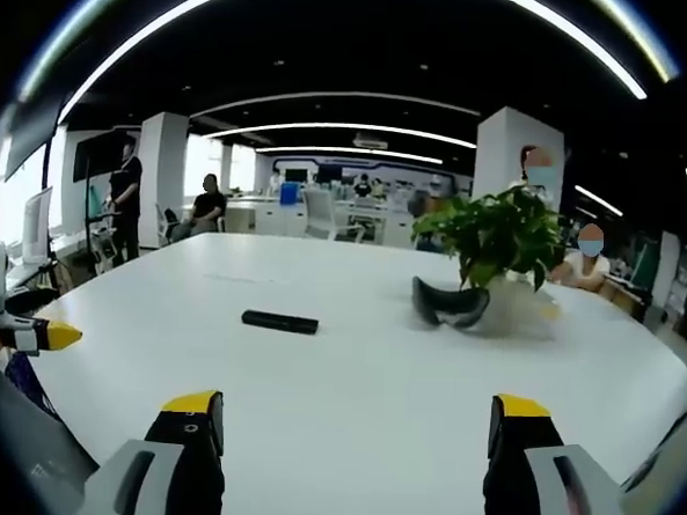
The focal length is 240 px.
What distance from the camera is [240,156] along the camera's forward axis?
4515 millimetres

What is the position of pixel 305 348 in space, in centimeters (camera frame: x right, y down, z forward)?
(-6.3, 14.7, 37.3)

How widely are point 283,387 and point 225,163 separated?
5.184 m

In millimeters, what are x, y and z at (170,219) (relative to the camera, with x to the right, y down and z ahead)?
(-2220, -543, 2556)

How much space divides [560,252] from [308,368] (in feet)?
1.897

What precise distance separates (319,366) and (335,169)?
4840mm

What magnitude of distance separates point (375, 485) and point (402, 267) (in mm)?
723

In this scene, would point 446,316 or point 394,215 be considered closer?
point 446,316

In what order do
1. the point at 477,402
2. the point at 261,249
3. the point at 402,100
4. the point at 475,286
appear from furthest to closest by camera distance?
the point at 402,100
the point at 261,249
the point at 475,286
the point at 477,402

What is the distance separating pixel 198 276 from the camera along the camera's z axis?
2.062 ft

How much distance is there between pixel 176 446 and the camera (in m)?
0.051

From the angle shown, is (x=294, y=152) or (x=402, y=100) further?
(x=294, y=152)

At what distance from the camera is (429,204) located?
2915 mm

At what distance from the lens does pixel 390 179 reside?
185.51 inches

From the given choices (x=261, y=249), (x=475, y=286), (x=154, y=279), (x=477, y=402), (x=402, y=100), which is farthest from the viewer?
(x=402, y=100)

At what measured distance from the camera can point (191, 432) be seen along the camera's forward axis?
61 mm

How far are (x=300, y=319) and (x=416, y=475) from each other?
1.090ft

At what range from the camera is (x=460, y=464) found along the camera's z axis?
168 millimetres

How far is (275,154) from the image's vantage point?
4772 mm

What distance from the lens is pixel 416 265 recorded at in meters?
0.882

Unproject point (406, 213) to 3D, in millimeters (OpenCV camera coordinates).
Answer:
(769, -554, 2931)

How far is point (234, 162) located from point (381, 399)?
17.304 feet

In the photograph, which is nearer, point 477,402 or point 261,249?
point 477,402
